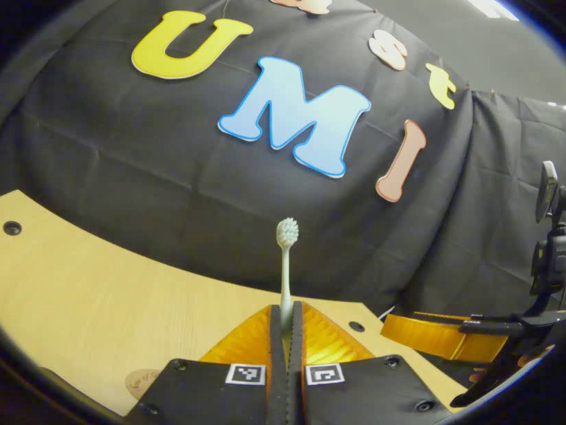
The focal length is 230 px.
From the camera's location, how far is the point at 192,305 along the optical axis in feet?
1.295

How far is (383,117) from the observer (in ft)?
2.241

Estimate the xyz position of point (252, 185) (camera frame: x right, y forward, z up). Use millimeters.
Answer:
(-88, 623, 87)

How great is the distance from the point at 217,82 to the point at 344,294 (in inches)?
38.61

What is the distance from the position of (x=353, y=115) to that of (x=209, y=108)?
18.07 inches

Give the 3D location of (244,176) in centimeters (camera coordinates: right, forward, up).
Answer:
(-10.9, 61.2, 11.5)

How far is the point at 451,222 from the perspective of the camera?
2.754 feet

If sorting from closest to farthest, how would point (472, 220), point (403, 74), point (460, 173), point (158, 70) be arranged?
point (158, 70) < point (403, 74) < point (472, 220) < point (460, 173)

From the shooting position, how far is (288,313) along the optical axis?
0.122 m

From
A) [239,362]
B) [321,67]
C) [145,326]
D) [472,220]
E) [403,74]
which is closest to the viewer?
[239,362]

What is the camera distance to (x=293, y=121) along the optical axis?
61.2 centimetres

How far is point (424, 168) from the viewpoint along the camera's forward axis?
2.570ft

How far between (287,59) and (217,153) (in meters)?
0.421

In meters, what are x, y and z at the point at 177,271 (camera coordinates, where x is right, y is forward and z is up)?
(-0.262, 0.491, -0.169)

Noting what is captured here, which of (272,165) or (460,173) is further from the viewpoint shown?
(460,173)

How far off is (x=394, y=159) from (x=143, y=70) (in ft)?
3.103

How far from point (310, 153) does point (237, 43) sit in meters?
0.495

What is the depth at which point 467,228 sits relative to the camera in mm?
779

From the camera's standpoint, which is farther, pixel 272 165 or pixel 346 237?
pixel 346 237

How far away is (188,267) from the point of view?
0.636 meters

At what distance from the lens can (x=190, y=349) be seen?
0.909ft

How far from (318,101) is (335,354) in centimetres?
71.6

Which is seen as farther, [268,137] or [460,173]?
[460,173]
